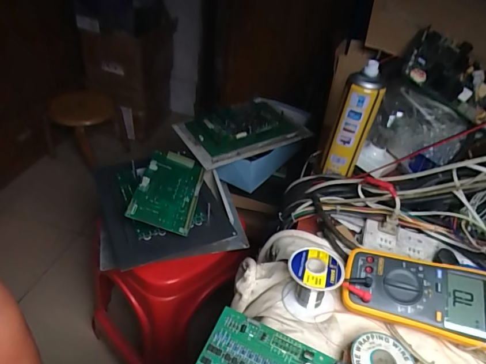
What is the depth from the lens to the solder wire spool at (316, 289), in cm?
44.1
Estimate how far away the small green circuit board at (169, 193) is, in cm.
73.1
